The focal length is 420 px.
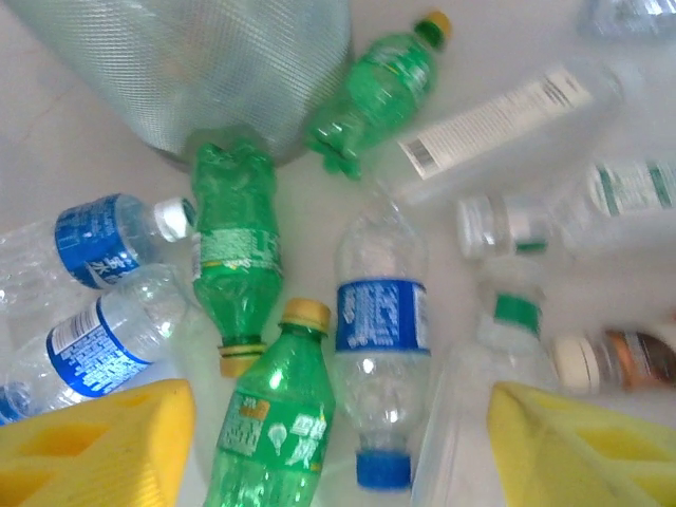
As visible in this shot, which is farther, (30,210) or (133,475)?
(30,210)

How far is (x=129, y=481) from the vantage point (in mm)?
67

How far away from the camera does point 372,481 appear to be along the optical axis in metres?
0.219

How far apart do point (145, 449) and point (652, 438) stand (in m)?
0.085

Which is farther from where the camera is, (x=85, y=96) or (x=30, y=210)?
(x=85, y=96)

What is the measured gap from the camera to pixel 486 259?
266 mm

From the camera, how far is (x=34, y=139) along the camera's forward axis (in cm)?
42.4

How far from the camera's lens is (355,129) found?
0.296 m

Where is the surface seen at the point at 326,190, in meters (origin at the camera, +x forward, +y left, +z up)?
(0.339, 0.007, 0.051)

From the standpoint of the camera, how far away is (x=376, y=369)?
224mm

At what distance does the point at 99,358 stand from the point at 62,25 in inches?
7.47

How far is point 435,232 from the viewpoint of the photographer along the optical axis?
0.307 metres

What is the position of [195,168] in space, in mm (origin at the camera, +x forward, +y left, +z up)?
(287, 97, 59)

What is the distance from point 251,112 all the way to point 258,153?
29 millimetres

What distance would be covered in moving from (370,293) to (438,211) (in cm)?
8.7

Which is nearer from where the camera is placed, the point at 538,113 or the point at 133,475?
the point at 133,475

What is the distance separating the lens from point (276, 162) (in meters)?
0.344

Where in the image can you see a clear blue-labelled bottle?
[380, 338]
